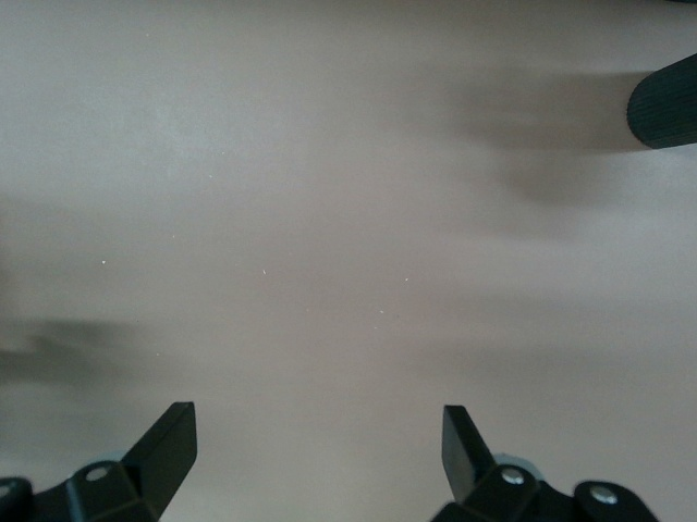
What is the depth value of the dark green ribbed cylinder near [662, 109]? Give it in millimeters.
roughly 458mm
